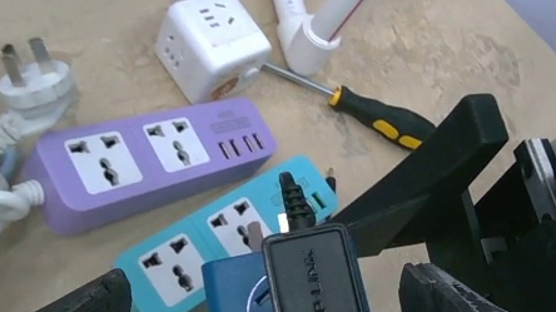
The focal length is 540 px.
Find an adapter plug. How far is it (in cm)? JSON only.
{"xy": [38, 85], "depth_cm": 25.8}
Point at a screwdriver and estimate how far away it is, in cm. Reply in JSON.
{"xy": [406, 129], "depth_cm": 45.7}
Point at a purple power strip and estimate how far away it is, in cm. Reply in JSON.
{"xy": [119, 167], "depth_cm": 30.0}
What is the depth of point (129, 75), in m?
0.389
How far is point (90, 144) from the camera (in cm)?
29.5
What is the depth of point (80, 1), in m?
0.397
